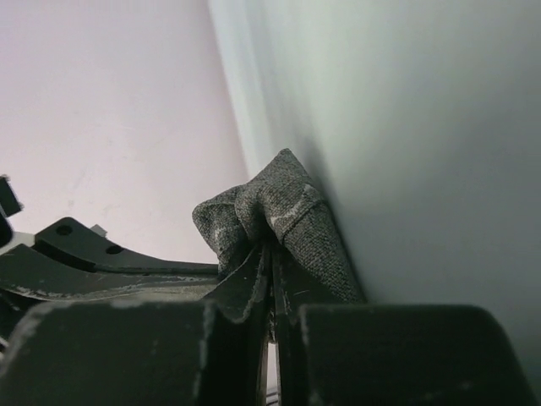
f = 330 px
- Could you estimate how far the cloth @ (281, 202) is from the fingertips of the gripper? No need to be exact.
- roughly 0.03 m
